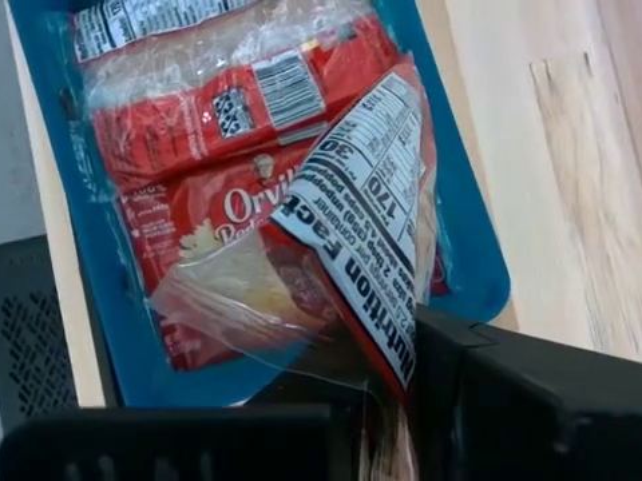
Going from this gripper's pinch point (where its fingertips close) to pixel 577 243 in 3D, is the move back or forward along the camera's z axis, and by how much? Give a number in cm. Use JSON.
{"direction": "forward", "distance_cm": 14.8}

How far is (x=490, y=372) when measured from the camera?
0.060m

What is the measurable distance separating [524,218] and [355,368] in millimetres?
230

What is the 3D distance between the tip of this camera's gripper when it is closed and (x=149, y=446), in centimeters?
7.7

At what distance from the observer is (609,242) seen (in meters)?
0.255

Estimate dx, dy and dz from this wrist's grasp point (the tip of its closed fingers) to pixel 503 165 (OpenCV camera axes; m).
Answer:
(0.101, -0.067, 0.158)

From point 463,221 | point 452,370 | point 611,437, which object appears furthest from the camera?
point 463,221

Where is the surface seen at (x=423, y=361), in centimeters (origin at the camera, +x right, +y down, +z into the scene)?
(1.6, 1.9, 6.8)

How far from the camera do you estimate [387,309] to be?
2.98 inches

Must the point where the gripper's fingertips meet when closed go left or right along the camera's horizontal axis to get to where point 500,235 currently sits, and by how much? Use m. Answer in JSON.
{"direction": "right", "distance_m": 0.097}

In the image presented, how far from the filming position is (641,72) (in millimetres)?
264

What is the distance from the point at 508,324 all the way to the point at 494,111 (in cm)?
13.3

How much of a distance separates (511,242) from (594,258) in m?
0.050

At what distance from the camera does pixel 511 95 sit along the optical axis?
27.1 centimetres

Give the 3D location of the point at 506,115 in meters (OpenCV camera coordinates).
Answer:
(0.117, -0.079, 0.270)

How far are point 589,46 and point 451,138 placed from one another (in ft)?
0.409

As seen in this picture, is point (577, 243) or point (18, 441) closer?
point (18, 441)

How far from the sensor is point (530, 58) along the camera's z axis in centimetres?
27.2

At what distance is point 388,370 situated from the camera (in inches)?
2.96

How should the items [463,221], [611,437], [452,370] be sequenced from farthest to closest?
[463,221], [452,370], [611,437]

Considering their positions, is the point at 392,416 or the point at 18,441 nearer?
the point at 18,441

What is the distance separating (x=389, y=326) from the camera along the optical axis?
0.076 m

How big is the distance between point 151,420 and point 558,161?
0.939 feet

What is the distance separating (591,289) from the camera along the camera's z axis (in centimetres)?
25.3

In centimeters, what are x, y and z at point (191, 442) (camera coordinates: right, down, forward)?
(-1.1, 1.7, 3.7)

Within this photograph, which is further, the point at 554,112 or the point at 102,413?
the point at 554,112
